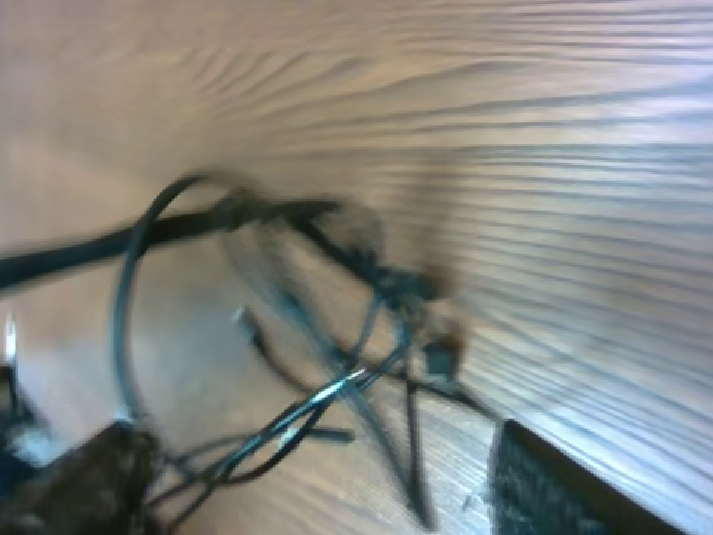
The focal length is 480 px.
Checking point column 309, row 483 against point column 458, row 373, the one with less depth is point column 458, row 373.
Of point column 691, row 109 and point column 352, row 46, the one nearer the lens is point column 691, row 109.
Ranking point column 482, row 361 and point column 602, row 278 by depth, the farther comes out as point column 482, row 361.
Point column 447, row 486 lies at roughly 28.2 cm from the camera.
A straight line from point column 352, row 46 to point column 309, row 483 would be 30.2 cm long.
